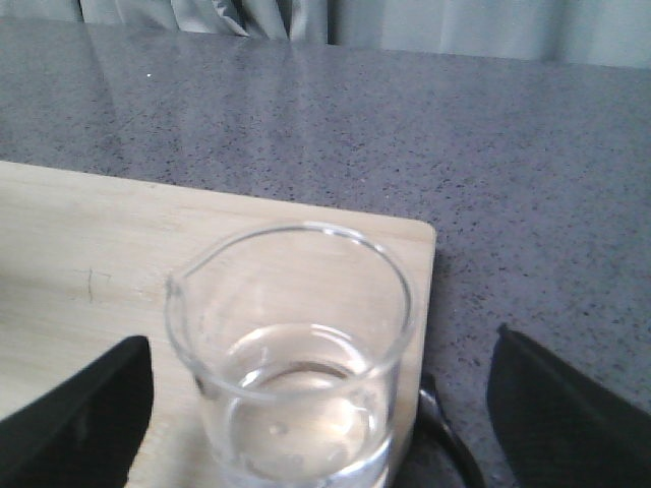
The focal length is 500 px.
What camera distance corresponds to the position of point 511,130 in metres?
0.346

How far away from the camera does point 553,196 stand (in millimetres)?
276

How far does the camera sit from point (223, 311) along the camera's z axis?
144 mm

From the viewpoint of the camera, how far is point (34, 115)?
0.362m

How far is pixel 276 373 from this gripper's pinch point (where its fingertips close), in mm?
42

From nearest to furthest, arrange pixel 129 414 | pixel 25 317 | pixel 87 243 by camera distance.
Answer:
pixel 129 414 < pixel 25 317 < pixel 87 243

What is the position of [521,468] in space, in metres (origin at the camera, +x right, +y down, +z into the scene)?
(0.039, 0.048, 0.103)

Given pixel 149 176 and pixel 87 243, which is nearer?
pixel 87 243

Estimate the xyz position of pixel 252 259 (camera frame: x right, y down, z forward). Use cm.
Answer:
(-2.4, 0.8, 15.6)

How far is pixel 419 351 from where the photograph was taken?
16.3 centimetres

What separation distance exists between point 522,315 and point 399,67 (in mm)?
312

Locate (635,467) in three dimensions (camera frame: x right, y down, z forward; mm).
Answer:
(42, 32, 68)

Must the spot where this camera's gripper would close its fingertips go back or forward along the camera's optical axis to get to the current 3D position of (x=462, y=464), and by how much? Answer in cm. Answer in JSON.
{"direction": "forward", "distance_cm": 2.3}

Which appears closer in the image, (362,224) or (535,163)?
(362,224)

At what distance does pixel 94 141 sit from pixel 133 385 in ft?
0.882

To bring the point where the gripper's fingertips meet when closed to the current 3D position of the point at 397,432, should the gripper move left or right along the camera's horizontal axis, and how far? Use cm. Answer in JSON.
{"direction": "right", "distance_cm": 1.8}

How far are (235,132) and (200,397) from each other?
0.233 m

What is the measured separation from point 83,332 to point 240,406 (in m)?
0.073

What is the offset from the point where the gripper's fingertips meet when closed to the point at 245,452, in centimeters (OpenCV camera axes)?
(-2.2, 2.5, 1.2)

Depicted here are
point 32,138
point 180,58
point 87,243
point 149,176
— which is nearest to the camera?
point 87,243

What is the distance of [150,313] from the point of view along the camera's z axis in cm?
17.9

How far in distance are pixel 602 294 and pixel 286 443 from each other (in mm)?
154

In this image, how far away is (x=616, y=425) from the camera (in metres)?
0.078

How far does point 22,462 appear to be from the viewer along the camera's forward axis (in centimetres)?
6.7

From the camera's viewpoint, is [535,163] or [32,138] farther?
[32,138]

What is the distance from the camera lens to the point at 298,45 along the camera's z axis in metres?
0.508

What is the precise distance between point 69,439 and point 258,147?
26.1 centimetres
